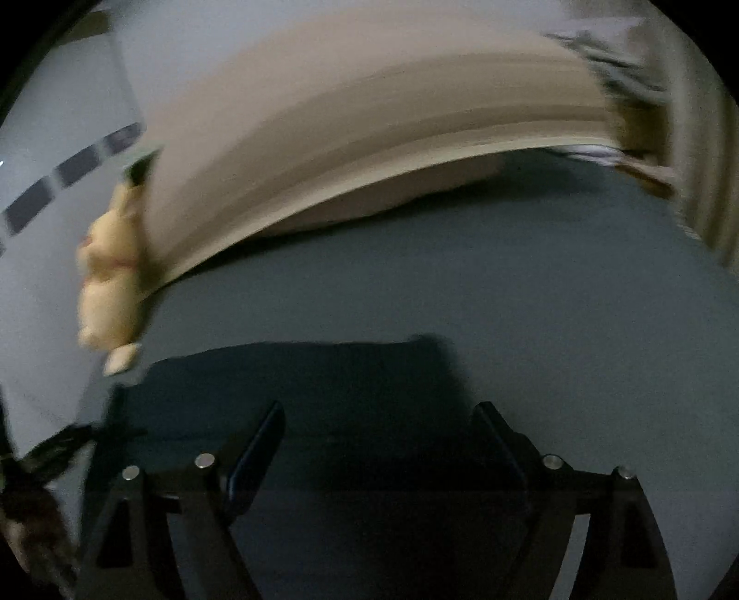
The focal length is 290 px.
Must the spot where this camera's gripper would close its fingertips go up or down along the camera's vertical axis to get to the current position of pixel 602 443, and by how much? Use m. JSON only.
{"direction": "down", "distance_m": 0.046}

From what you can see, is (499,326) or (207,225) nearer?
(499,326)

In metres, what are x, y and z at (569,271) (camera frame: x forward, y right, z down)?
(0.249, 0.207, -0.057)

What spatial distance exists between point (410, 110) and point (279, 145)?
16.6 cm

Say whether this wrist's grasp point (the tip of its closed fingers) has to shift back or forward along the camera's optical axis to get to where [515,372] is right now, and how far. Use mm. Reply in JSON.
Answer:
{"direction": "forward", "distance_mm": 70}

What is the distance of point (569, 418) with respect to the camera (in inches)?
6.28

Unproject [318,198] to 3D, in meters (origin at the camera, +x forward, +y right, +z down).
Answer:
(0.345, -0.073, -0.167)

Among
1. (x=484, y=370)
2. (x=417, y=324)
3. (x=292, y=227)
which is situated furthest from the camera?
(x=292, y=227)

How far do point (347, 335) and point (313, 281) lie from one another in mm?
111

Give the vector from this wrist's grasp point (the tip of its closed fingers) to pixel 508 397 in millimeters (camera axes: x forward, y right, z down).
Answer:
(58, 97, 17)

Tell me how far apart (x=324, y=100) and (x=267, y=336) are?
0.29m

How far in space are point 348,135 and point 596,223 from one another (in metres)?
0.35

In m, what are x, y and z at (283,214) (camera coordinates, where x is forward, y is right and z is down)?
(0.364, -0.127, -0.154)

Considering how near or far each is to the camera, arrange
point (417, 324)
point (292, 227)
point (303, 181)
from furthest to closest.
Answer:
point (292, 227), point (303, 181), point (417, 324)

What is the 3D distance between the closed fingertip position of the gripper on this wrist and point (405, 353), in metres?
0.11

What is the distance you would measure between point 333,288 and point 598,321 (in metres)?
0.28

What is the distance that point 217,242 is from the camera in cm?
40.1

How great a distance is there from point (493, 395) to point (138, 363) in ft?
1.64

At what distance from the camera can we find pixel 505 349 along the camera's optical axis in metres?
0.21

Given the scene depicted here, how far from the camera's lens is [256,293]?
1.207ft

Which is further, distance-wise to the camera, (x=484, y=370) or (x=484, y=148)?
(x=484, y=148)

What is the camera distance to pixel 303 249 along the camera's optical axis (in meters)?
0.41

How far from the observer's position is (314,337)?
0.927 feet

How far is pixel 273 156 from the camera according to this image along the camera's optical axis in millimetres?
303

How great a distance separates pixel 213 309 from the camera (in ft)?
1.23

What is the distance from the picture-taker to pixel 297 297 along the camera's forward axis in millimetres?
336

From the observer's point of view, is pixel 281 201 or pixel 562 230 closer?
pixel 562 230
